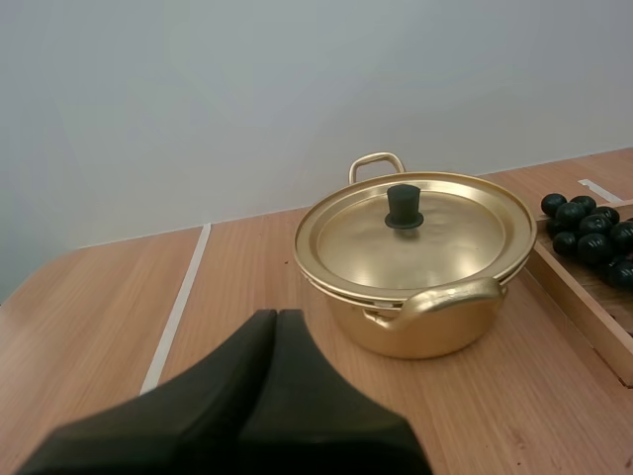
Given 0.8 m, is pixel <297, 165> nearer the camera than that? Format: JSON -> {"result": true}
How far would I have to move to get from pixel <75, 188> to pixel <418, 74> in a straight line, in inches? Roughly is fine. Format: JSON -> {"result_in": 17}
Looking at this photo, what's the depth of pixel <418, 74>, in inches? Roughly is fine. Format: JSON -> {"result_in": 17}
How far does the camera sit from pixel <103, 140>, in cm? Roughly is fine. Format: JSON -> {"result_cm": 44}
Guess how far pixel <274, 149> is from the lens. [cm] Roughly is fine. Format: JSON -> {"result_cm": 46}
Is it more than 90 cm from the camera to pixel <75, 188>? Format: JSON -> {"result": false}
